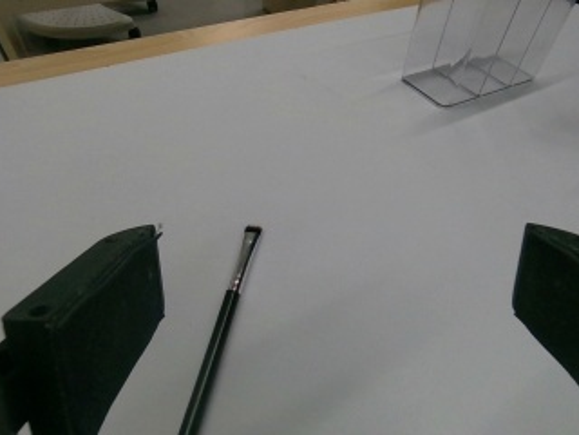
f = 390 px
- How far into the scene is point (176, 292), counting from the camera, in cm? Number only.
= 20.3
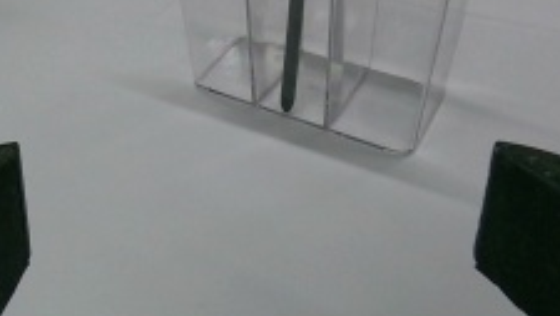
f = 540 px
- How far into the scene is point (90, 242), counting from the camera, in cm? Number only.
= 23.2
